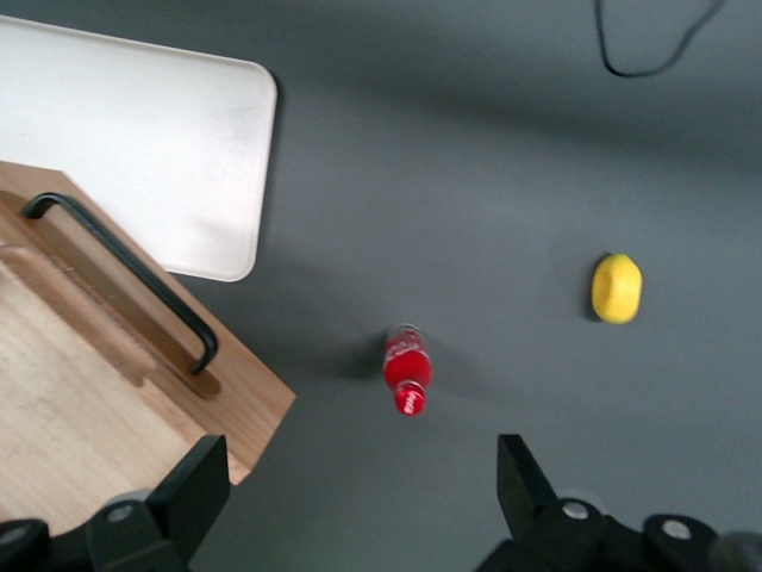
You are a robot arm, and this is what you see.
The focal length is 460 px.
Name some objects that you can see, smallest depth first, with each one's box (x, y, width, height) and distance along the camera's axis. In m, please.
wooden box: [0, 162, 294, 372]; 0.328 m
red bottle: [383, 324, 49, 92]; 0.469 m
yellow lemon: [592, 253, 51, 71]; 0.544 m
white tray: [0, 17, 276, 264]; 0.567 m

